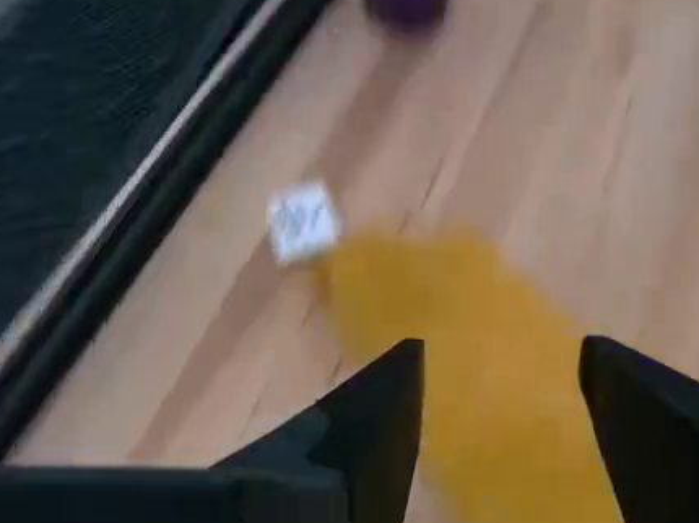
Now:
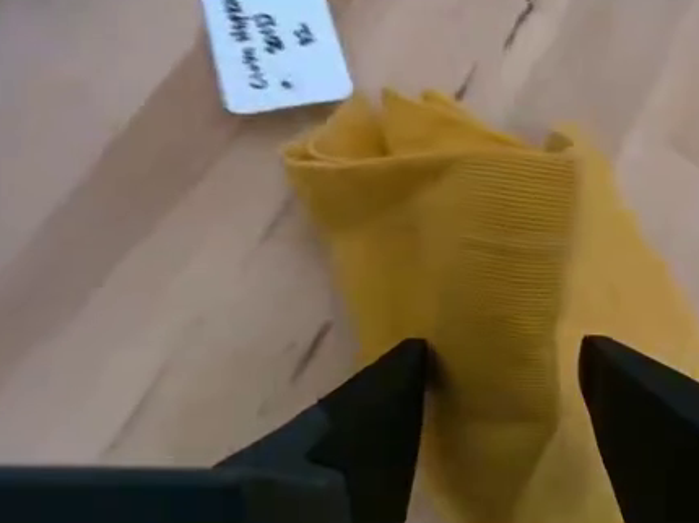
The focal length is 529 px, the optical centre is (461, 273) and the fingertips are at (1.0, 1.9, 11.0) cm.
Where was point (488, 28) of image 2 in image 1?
[419, 176]
